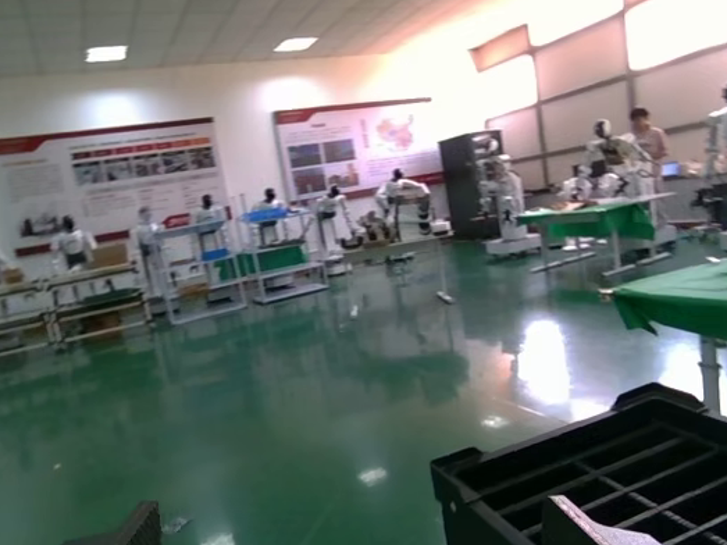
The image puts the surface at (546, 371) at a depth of 3.23 m.
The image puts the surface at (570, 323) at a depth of 4.04 m.
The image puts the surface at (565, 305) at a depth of 4.49 m.
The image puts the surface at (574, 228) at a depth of 5.58 m.
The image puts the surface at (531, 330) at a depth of 4.02 m.
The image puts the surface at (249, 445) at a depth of 2.83 m.
